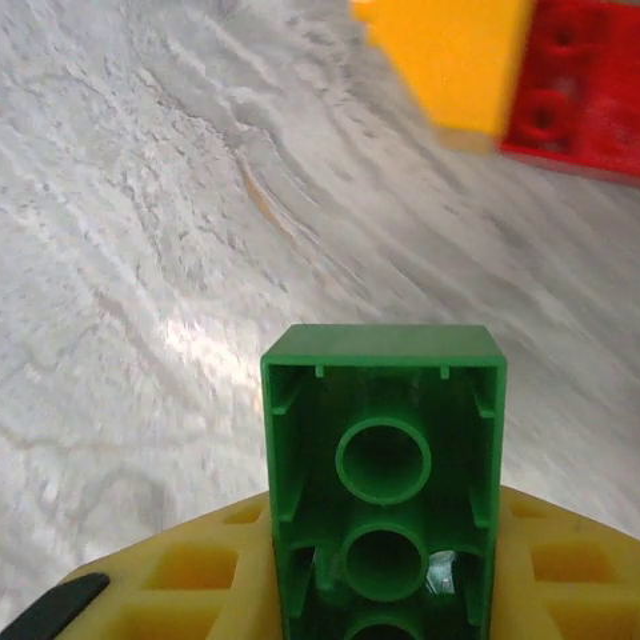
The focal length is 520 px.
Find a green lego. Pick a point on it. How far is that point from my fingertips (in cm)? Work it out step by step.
Where the fingertips would meet: pixel (383, 517), depth ≈ 9.3 cm
Green lego: pixel (383, 414), depth ≈ 6.6 cm
Ahead = object depth - fingertip depth = 6.6 - 9.3 = -2.7 cm
Right of the fingertips ≈ 0.0 cm
Down from the fingertips ≈ -2.4 cm
Straight-line distance = sqrt(ahead^2 + right^2 + down^2) = sqrt((-2.7)^2 + 0.0^2 + (-2.4)^2) = 3.6 cm
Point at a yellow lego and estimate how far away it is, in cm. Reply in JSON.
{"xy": [458, 50], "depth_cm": 9.8}
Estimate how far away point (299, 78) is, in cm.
13.4
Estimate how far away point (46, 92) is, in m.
0.15
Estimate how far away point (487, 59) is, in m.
0.10
